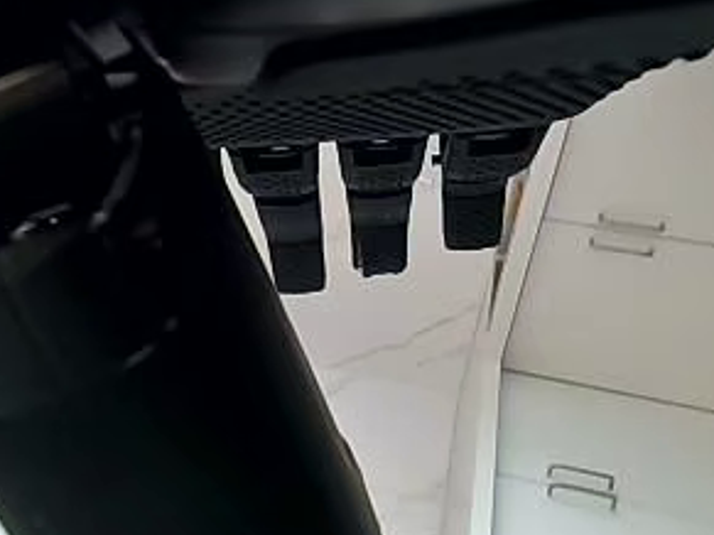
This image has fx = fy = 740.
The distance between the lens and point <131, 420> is 6 centimetres.
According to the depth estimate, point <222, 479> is 6 centimetres from the camera.
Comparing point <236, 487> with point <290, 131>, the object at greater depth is point <290, 131>.
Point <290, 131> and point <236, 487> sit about 4 centimetres from each other.
